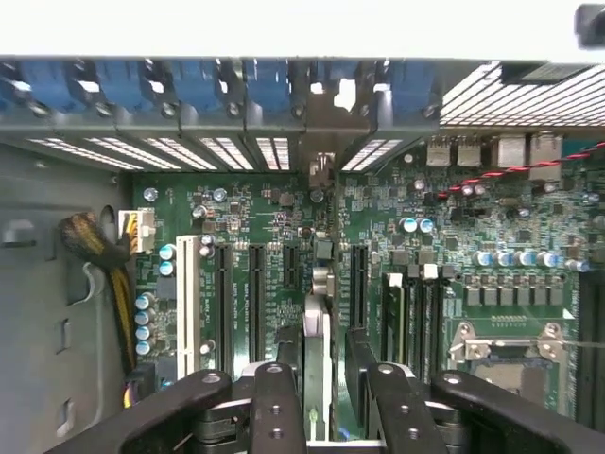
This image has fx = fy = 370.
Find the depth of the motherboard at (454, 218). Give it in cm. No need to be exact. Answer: Around 23cm.
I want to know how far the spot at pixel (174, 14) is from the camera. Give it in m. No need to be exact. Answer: Looks like 0.07m.
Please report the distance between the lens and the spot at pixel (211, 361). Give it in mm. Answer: Around 226mm.
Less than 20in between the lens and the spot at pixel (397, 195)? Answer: yep
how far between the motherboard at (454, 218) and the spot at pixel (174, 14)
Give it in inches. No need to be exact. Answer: It's about 8in.
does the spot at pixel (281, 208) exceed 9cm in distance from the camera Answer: yep
